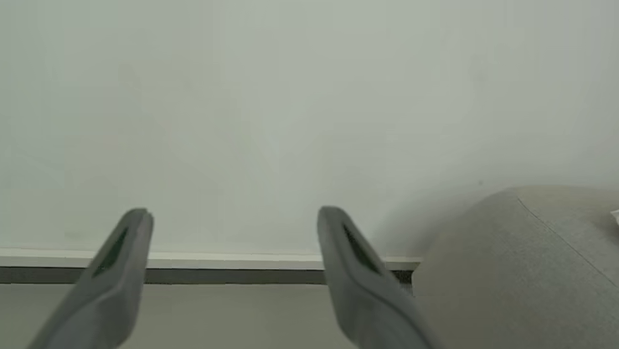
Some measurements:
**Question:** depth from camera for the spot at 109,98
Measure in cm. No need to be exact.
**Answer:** Maybe 46 cm.

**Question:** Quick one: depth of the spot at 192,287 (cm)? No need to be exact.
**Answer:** About 68 cm from the camera.

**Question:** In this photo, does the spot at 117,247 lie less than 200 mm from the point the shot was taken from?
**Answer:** Yes.

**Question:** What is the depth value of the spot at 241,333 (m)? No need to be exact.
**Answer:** About 0.64 m.

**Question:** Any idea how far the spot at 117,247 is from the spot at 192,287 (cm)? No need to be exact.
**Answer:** Around 64 cm, point to point.

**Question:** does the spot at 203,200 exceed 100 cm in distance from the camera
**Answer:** No.

